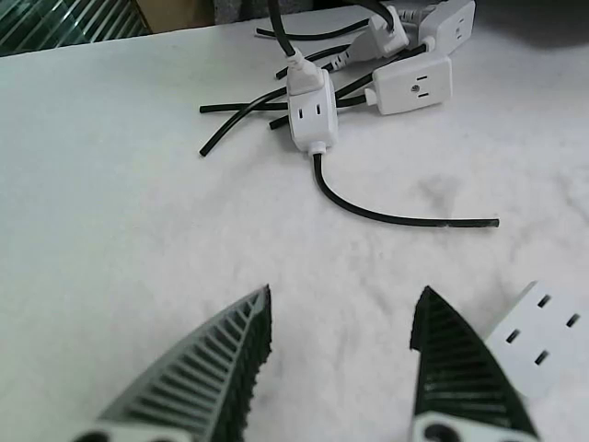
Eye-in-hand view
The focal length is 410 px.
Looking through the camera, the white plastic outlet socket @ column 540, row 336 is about 17.7 centimetres away.
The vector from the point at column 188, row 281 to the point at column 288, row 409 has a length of 9.1 centimetres.
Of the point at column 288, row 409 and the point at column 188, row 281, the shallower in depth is the point at column 288, row 409.
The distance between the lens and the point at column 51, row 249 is 26.9 centimetres.
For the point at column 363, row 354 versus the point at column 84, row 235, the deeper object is the point at column 84, row 235.
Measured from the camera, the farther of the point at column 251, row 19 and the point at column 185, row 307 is the point at column 251, row 19.
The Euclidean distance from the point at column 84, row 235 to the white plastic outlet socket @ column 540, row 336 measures 26.2 centimetres.
